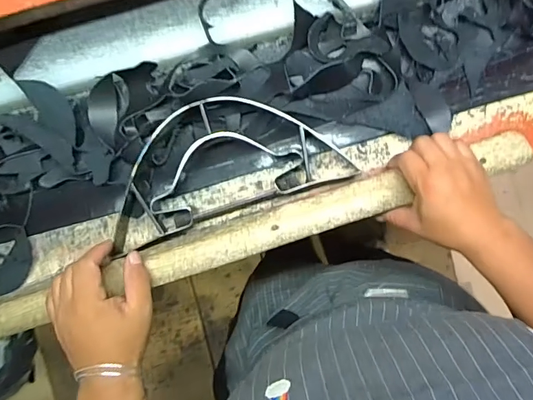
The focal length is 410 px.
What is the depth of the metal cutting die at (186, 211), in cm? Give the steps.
Edge pixels: (112, 254), (361, 169)
Actual size: about 28.4 cm
Size in pixels = sqrt((361 - 112)^2 + (254 - 169)^2) = 263 px
Depth = focal length * actual size / size in pixels = 410 * 28.4 / 263 = 44.3 cm
